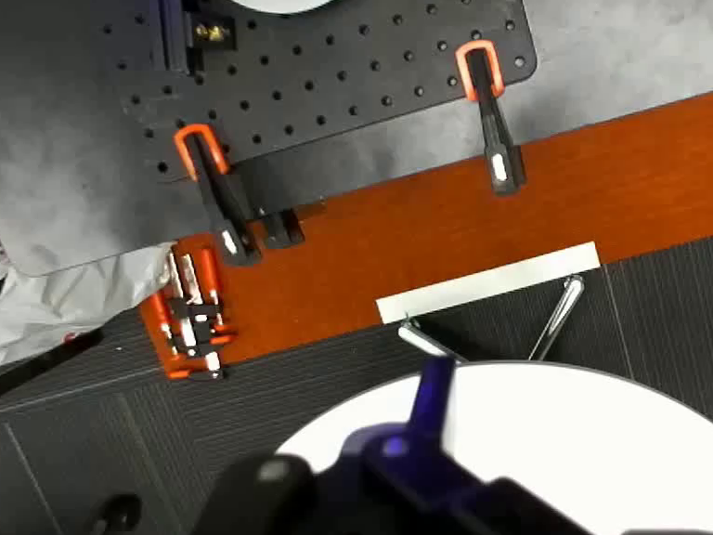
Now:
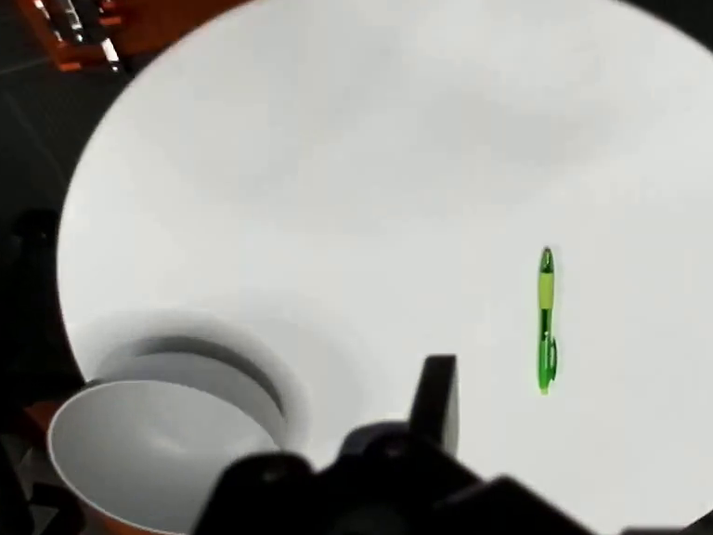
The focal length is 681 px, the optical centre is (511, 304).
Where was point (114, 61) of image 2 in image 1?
[215, 369]
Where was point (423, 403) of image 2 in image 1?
on the gripper
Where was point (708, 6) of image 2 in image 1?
[705, 318]
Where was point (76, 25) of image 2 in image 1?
[190, 343]
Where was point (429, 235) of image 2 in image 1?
out of view
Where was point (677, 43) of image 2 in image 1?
[669, 409]
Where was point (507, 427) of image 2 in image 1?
out of view
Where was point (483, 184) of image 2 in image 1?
hidden
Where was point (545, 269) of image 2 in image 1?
out of view
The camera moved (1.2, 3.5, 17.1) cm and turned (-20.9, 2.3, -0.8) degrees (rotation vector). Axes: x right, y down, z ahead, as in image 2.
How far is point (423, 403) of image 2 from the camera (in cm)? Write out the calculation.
Same point in image 1: it moves with the camera, so can't triangulate
Depth by eye ≈ 13.3 cm
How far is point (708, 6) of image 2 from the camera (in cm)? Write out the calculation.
Same point in image 1: (705, 318)
Lens distortion: small
With the camera's turn undone = (705, 318) rotated by (20.9, -2.3, 0.8) degrees = (688, 64)
Shift in y = 64 − 6 = 58 px
Pixels from centre = 64 − 304 = -240 px
Depth = (focal length × move down − pixels from centre × move ahead) ÷ shift = (681 × 3.5 − (-240) × 17.1) ÷ 58 = (2383.5 − (-4104)) ÷ 58 = 6487.5 ÷ 58 = 111.9 cm
